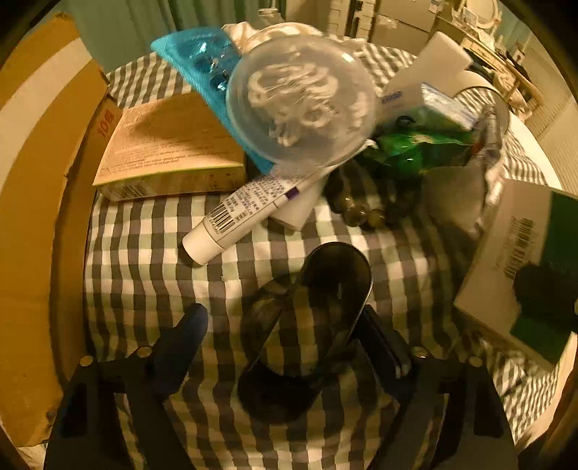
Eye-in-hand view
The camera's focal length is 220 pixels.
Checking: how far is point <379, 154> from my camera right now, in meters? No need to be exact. 0.12 meters or so.
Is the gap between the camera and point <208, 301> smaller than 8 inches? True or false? true
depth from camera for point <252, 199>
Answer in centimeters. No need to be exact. Around 11 centimeters.
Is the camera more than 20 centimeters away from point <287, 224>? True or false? false
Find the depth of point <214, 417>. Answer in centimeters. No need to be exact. Looks like 9 centimeters.
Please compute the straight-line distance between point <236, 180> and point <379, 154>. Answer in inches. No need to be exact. Roughly 3 inches.
